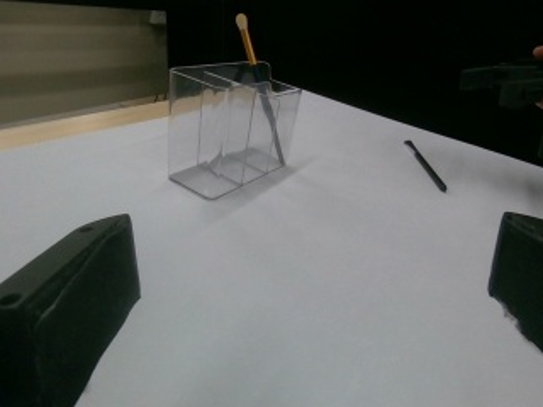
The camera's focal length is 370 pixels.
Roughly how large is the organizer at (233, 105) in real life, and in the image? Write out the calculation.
Physical size ~ 12.6 cm
Edge pixels: (234, 63), (234, 189)
Apparent size = 189 - 63 = 126 px
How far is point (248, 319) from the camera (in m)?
0.221
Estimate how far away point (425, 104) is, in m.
0.905
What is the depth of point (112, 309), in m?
0.078
